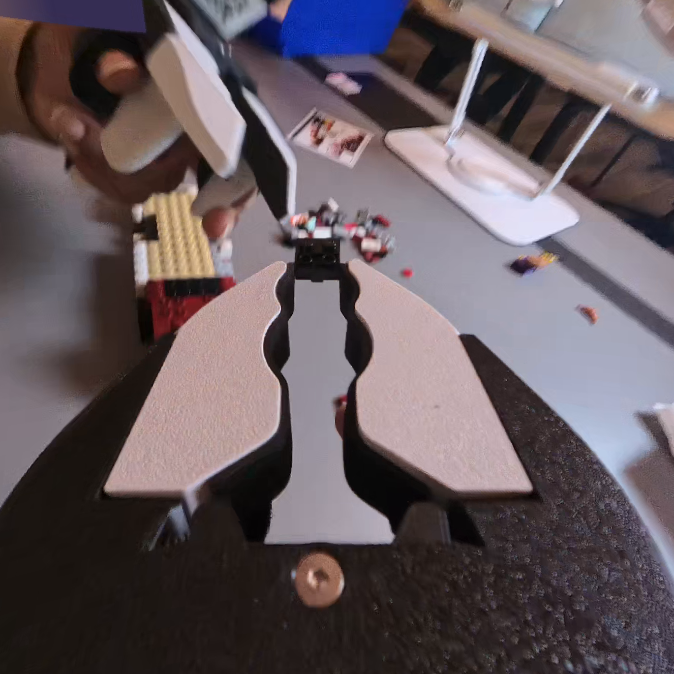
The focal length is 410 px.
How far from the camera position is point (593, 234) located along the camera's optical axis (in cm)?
50.6

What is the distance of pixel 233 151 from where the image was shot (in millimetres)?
127

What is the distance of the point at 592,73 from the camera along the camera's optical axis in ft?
1.107

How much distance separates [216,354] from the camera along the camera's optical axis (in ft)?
0.292

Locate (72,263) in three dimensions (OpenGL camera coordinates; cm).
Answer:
(-17.6, 5.1, -26.0)

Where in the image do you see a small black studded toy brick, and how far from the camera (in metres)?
(316, 263), 0.140 metres

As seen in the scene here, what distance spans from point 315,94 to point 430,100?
23.0cm

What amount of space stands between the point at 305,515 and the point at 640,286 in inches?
17.55

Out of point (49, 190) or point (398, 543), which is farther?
point (49, 190)

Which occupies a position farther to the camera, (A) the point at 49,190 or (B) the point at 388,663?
(A) the point at 49,190

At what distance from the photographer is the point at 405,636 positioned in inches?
1.94

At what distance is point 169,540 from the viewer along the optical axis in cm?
6.3

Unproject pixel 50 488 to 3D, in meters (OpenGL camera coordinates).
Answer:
(-0.045, -0.023, -0.064)

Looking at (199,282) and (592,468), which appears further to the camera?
(199,282)

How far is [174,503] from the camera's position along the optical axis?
6.4 cm

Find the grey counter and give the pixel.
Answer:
(491, 332)

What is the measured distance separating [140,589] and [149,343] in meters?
0.212

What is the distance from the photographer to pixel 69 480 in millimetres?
66

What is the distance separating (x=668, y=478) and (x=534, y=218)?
0.295m
